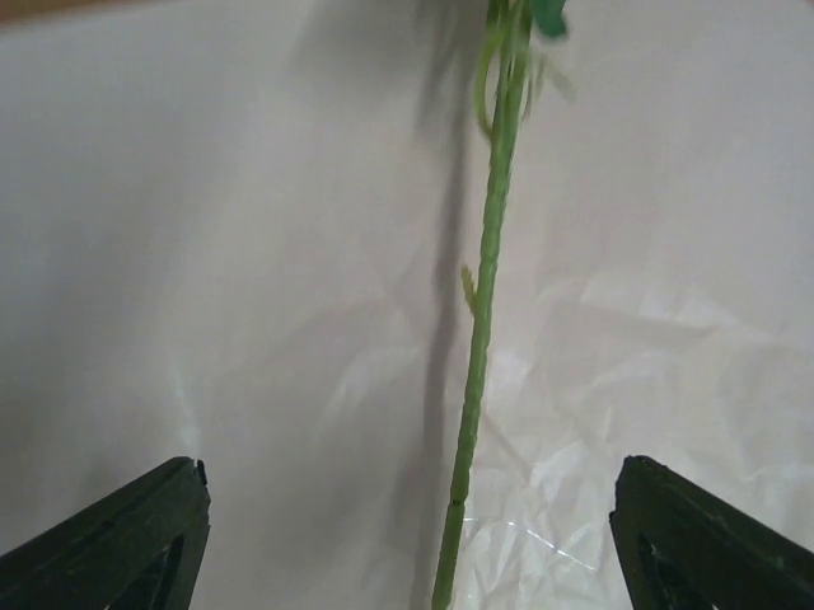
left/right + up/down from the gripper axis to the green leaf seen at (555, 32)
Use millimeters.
Move 43 millimeters right and 84 millimeters up.
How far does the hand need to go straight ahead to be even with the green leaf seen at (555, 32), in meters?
The green leaf seen at (555, 32): 0.10 meters.
